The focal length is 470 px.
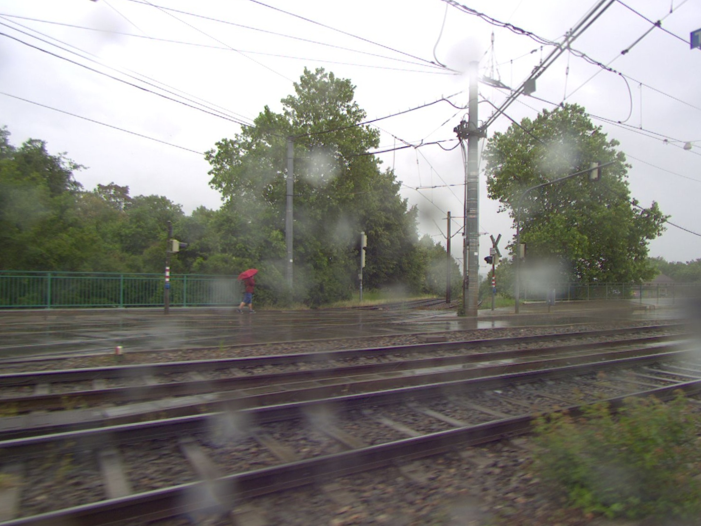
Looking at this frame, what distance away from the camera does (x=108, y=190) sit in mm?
63284

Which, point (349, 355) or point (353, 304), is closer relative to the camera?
point (349, 355)

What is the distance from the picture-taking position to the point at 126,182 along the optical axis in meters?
66.6

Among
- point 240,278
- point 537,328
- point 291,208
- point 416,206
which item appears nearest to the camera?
point 537,328

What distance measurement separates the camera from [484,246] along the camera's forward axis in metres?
26.5

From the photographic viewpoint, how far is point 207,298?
2033 centimetres

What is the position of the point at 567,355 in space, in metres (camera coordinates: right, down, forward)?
(3.94, 1.61, 8.69)

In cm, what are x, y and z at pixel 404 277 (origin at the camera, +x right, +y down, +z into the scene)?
(558, 145, 4906)

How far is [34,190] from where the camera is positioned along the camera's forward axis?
18890 mm

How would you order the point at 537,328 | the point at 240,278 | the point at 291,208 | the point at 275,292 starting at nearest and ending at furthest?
the point at 537,328, the point at 240,278, the point at 275,292, the point at 291,208

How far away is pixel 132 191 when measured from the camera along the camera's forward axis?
66865mm

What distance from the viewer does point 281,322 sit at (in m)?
22.7

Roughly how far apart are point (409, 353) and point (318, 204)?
1941cm

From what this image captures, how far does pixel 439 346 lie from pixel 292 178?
19.0 m

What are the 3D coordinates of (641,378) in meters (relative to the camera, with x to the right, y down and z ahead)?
(4.51, 1.73, 7.46)

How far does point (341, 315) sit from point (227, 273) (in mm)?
10623

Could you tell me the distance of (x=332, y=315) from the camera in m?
27.9

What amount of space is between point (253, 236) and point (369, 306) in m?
9.19

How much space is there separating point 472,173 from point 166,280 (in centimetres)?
1320

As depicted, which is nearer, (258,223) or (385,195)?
(258,223)

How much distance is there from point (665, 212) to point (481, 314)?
75.9 ft

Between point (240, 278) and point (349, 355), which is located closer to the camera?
point (349, 355)

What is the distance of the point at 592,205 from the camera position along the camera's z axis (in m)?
34.0
